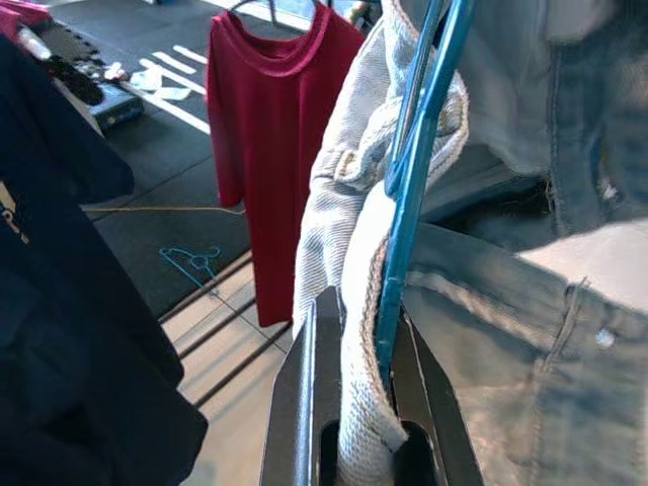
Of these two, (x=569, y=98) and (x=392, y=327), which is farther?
(x=569, y=98)

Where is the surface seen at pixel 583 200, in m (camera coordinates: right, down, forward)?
(0.102, -0.016, 0.162)

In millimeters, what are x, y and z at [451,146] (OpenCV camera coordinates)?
(29, -22, 97)

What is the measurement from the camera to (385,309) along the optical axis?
7.0 cm

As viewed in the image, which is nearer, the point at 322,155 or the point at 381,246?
the point at 381,246

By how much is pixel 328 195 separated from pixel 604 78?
0.101 metres

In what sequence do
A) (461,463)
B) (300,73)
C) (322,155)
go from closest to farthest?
1. (461,463)
2. (322,155)
3. (300,73)

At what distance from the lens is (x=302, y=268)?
5.01 inches

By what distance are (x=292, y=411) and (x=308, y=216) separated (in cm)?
7.0

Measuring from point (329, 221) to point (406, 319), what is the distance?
0.150ft

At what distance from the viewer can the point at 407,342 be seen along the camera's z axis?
77 millimetres

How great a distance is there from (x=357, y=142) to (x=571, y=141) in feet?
0.282

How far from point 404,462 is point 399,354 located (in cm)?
1.7

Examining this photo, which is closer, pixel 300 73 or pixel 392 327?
pixel 392 327

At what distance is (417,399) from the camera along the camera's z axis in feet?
0.224

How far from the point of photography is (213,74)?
0.631m

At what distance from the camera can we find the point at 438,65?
6.5cm

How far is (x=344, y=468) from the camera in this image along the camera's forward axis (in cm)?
6.2

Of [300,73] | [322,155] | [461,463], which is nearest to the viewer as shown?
[461,463]

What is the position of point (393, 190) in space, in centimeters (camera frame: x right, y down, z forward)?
(1.3, -1.0, 7.9)

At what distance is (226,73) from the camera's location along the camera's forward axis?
2.009 ft

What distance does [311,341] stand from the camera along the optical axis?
0.076m
